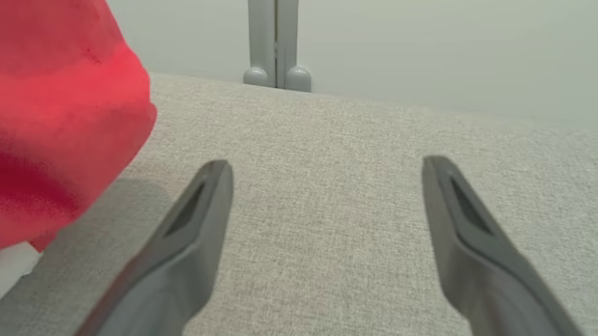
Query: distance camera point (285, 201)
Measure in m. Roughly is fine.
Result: approximately 0.27 meters
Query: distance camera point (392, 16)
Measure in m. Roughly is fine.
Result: approximately 0.65 meters
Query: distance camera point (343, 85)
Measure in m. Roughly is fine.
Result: approximately 0.73 meters
